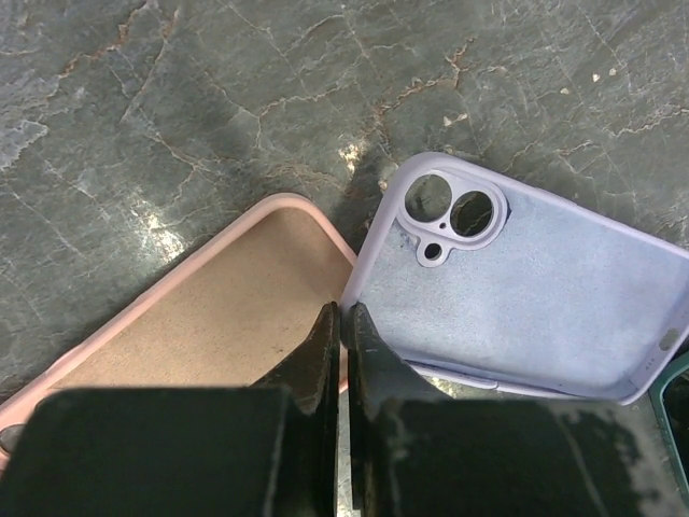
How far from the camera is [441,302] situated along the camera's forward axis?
0.161 m

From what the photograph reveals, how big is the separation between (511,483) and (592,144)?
0.169m

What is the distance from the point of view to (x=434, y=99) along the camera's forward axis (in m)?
0.144

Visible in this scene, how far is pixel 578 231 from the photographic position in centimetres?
16.4

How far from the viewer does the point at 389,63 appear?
0.446ft

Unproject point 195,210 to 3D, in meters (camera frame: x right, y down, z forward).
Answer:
(-0.051, -0.016, 0.138)

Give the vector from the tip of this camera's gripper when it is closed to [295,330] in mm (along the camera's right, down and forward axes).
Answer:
(-19, 7, 9)

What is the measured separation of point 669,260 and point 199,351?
0.199 metres

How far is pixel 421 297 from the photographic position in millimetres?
157

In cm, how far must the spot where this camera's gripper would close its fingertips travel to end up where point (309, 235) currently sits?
3.0

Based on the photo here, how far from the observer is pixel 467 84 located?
0.474 feet

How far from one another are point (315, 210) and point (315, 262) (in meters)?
0.020

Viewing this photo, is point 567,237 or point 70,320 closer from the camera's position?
point 70,320

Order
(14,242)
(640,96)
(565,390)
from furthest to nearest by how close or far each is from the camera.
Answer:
(565,390) > (640,96) > (14,242)

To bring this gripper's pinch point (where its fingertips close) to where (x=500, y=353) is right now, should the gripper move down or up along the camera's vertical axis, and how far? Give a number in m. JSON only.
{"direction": "down", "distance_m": 0.021}

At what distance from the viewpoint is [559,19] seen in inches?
5.67

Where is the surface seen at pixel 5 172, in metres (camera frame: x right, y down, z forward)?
(-0.100, -0.025, 0.122)

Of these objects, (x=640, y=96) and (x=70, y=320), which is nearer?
(x=70, y=320)

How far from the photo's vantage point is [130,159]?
5.05 inches

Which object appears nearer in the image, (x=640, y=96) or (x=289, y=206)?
(x=289, y=206)

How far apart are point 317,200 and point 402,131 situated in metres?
0.038

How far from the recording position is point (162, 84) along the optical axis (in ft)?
0.404

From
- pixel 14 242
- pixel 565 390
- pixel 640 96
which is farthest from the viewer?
pixel 565 390

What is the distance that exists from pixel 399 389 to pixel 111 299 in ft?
0.363

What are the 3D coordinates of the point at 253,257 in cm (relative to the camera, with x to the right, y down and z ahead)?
(-3.3, -0.1, 14.5)

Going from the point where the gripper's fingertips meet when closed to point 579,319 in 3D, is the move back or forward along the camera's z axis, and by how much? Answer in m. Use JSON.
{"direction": "forward", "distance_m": 0.034}

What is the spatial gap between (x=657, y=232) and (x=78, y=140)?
0.228 meters
